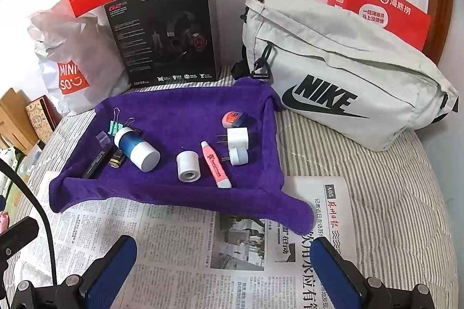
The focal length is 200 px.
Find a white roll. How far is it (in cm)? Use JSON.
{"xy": [188, 166], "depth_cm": 25.1}
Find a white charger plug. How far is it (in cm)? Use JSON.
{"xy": [237, 138], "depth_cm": 27.2}
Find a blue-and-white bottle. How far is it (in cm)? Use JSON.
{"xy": [136, 149], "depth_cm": 26.1}
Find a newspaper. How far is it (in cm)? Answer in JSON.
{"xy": [219, 285], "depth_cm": 20.0}
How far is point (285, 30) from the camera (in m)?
0.24
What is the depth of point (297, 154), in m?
0.29
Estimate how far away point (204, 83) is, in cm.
41.2
